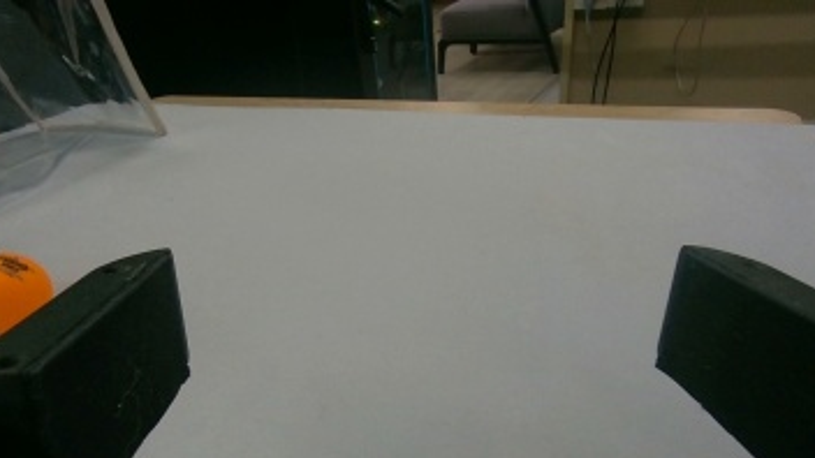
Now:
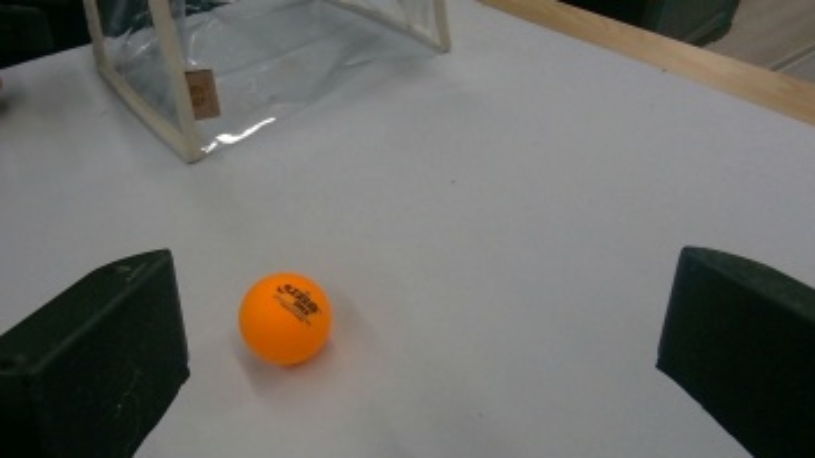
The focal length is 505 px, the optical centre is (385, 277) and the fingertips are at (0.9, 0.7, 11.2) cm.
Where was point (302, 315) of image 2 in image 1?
[11, 272]
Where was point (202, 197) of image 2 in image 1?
out of view
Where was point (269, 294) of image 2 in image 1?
out of view
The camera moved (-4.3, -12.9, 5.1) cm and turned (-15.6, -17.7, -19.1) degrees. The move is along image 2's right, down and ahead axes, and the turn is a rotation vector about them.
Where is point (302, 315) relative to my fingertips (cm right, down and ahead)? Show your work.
Same point in image 1: (11, 272)
Lens distortion: small
With the camera's turn undone = (11, 272) rotated by (15.6, 17.7, 19.1) degrees = (236, 55)
Shift in y = 55 - 315 = -260 px
Pixels from centre = 55 - 277 = -222 px
Depth = (focal length * move down - pixels from centre * move ahead) / shift = (505 * (-12.9) - (-222) * 5.1) / (-260) = (-6514.5 - (-1132.2)) / (-260) = -5382.3 / (-260) = 20.7 cm
Right of the camera = (x - centre x) * depth / focal length = (302 - 385) * 20.7 / 505 = -3.4 cm
Down from the camera = (y - centre y) * depth / focal length = (315 - 277) * 20.7 / 505 = 1.6 cm
From the fingertips = (right, down, depth) - fingertips = (-3.4, 1.6, 20.7) - (0.9, 0.7, 11.2) = (-4.3, 0.9, 9.5) cm
Between the fingers? no
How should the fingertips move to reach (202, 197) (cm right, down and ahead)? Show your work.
Same point in image 1: out of view, so can't triangulate
Depth by eye ≈ 32.1 cm
Right of the camera = (x - centre x) * depth / focal length = (202 - 385) * 32.1 / 505 = -11.6 cm
Down from the camera = (y - centre y) * depth / focal length = (197 - 277) * 32.1 / 505 = -5.1 cm
From the fingertips = (right, down, depth) - fingertips = (-11.6, -5.1, 32.1) - (0.9, 0.7, 11.2) = (-12.5, -5.8, 20.9) cm
Between the fingers? no
